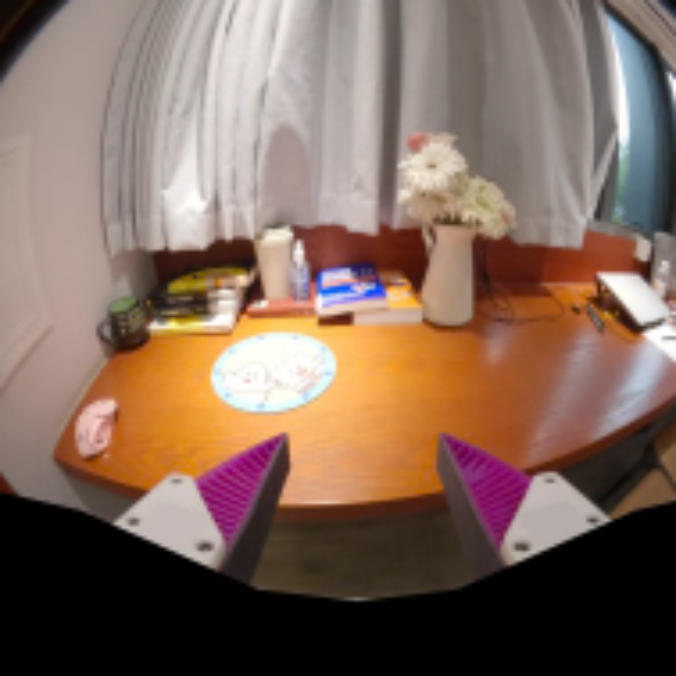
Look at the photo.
| real distance pixel 191,295 to pixel 413,119 (cm) | 61.3 |
| shallower of pixel 305,423 and pixel 341,98 | pixel 305,423 |
| range to pixel 377,388 (cm) | 49.6 |
| Euclidean distance pixel 488,366 to pixel 341,98 (cm) | 64.6 |
| viewer distance to pixel 373,352 (cm) | 57.5 |
| depth reading for pixel 413,119 (cm) | 51.4 |
